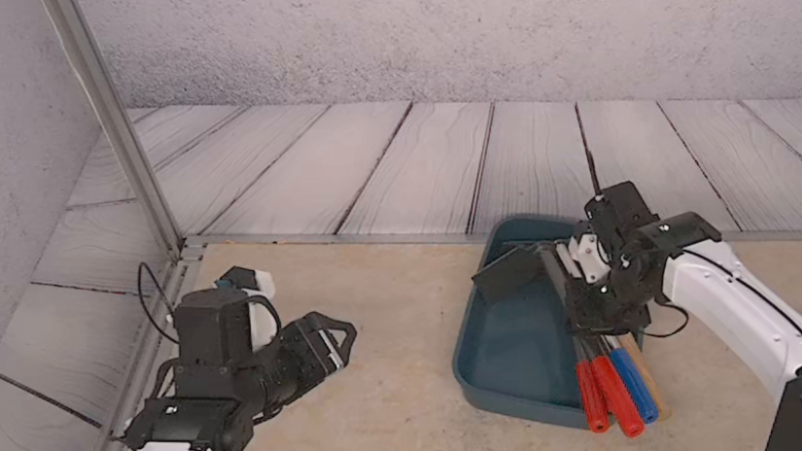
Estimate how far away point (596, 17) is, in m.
0.98
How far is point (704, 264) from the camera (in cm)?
68.3
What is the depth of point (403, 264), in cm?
121.6
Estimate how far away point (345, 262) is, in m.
1.22
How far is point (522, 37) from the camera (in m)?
1.00
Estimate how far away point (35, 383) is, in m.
0.88
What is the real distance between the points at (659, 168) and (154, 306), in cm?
85.4
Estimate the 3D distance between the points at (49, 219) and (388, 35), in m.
0.50
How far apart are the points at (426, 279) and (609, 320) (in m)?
0.40
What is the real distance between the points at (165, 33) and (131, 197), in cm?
28.6
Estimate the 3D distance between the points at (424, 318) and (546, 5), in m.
0.48
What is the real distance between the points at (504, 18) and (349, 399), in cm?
56.5
